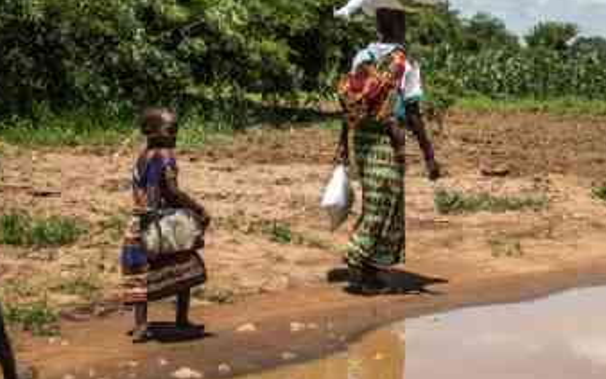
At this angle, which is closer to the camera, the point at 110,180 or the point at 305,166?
the point at 110,180

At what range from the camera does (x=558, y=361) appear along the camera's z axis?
6.16 metres

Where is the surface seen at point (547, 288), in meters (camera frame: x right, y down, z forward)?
(1.85, 0.75, 7.97)

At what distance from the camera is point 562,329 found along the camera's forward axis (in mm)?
6856

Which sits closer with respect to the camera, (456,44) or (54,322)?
(54,322)

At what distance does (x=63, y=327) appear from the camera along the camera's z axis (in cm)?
669

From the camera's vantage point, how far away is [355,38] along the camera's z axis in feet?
67.7

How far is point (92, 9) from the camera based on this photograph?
15.8 meters

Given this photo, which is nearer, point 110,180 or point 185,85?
point 110,180

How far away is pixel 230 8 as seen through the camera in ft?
57.1

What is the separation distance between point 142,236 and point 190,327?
2.51ft

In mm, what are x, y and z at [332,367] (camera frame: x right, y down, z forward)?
(176, 1010, 6159)

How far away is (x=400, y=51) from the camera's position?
23.3 feet

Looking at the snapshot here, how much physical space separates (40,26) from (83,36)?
0.76 meters

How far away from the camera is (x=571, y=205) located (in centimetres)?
1131

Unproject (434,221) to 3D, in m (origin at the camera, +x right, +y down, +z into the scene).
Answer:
(1.30, 0.32, 10.40)

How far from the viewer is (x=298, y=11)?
740 inches

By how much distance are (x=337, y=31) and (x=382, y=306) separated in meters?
13.3

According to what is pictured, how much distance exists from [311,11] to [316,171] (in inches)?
287

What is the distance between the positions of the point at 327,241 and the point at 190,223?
3101 millimetres

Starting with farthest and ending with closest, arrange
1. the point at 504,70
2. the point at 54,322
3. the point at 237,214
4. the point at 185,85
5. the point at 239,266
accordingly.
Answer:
the point at 504,70 → the point at 185,85 → the point at 237,214 → the point at 239,266 → the point at 54,322

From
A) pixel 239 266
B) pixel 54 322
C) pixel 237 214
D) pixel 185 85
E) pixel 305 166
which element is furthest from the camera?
pixel 185 85

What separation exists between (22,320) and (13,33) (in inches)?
379
